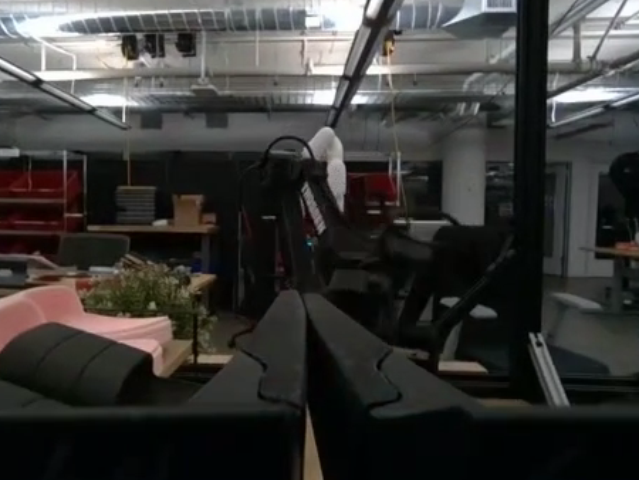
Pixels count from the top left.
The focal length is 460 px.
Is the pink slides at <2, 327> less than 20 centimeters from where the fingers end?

No

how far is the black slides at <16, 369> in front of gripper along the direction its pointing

Depth-wise, along the approach, the black slides at <16, 369> lies in front of the fingers by 11.6 centimeters.

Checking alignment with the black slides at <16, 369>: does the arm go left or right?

The black slides at <16, 369> lies to the gripper's left.

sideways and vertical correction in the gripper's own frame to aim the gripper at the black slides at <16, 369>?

The sideways and vertical offset from the gripper's axis to the black slides at <16, 369> is 14.5 centimeters left and 9.9 centimeters down.

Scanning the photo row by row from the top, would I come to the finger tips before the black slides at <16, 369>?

Yes.

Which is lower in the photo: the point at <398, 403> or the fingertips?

The point at <398, 403> is lower in the photo.

